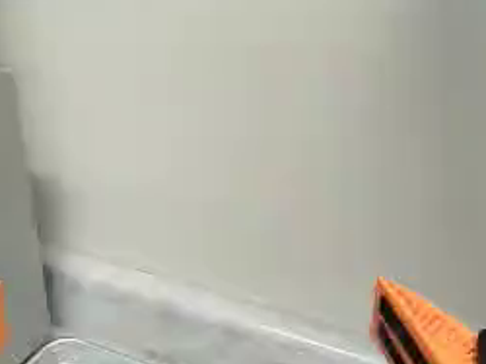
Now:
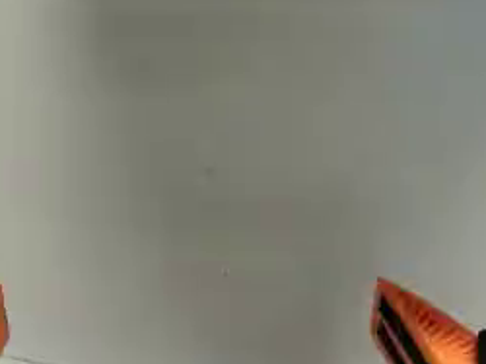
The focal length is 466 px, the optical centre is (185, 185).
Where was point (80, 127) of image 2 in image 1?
[388, 89]
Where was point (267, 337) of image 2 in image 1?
out of view
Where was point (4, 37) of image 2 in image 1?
[335, 8]
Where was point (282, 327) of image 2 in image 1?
out of view
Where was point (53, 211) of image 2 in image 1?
[337, 166]
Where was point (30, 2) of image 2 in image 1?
out of view
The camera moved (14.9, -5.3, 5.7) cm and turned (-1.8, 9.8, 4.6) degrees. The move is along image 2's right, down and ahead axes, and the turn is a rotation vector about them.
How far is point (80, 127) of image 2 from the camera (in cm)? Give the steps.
Same point in image 1: (388, 89)
Lens distortion: small
With the camera's turn undone = (388, 89) rotated by (1.8, -9.8, -4.6) degrees = (292, 67)
Parallax in x = 292 − 80 = 212 px
Pixels from centre = 292 − 185 = 107 px
Depth = (focal length × move right − pixels from centre × move ahead) / parallax = (466 × 14.9 − 107 × 5.7) / 212 = (6943.4 − 609.9) / 212 = 6333.5 / 212 = 29.9 cm
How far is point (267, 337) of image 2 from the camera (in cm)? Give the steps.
Same point in image 1: out of view, so can't triangulate
Depth ≈ 33.7 cm
